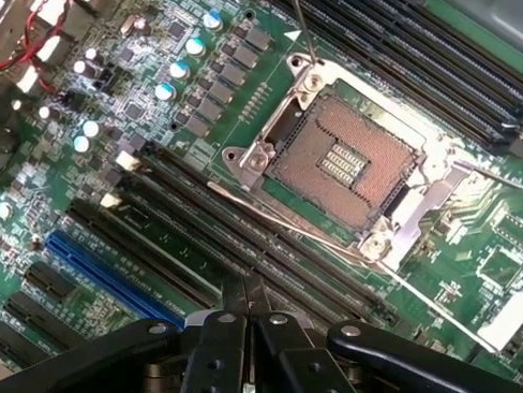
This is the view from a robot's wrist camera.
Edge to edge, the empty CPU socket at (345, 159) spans 5.7 cm.
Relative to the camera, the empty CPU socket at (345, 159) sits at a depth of 20.7 cm.
